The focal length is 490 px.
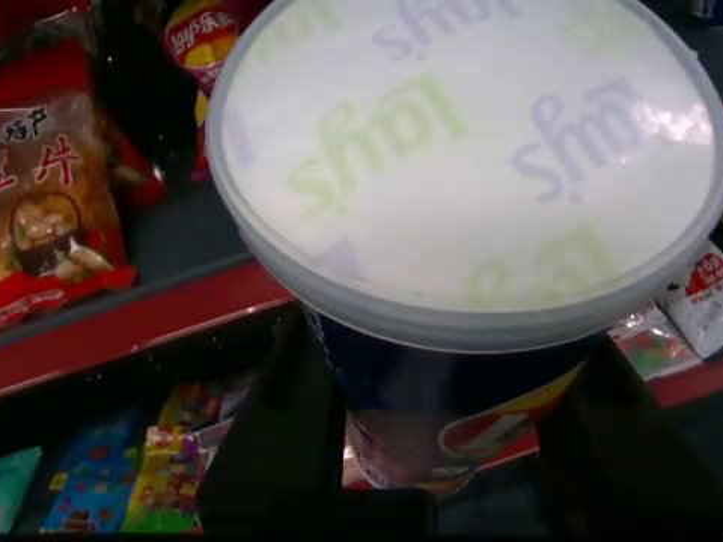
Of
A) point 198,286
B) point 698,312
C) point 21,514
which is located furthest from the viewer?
point 21,514

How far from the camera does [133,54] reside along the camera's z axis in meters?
0.559

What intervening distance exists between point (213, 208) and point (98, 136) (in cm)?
13.6

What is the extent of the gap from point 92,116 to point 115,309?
0.210m

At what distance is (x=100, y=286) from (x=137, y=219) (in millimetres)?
109

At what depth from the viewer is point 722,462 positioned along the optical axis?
89.0 centimetres

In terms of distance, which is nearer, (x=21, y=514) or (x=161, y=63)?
(x=161, y=63)

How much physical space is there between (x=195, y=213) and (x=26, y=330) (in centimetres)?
17.0

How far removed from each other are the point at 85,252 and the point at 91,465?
0.536m

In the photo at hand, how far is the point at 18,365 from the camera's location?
432mm

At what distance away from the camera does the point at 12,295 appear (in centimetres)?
43.9

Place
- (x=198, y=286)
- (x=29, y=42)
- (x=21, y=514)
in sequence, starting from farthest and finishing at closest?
1. (x=21, y=514)
2. (x=29, y=42)
3. (x=198, y=286)

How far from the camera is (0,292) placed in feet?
1.441

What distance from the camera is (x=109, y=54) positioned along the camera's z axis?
563 mm

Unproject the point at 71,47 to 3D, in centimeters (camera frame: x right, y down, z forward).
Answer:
(-28.3, -22.0, 50.4)

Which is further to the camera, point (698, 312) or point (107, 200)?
point (698, 312)

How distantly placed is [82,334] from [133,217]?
0.484ft

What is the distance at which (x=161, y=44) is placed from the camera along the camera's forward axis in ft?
1.726

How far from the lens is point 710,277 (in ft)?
2.213

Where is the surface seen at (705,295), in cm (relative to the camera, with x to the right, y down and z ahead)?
(49.4, 3.6, 66.4)

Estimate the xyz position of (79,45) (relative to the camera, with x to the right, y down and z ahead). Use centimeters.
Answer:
(-27.6, -22.2, 50.6)

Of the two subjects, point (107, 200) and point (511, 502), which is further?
point (511, 502)

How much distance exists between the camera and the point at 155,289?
412 mm
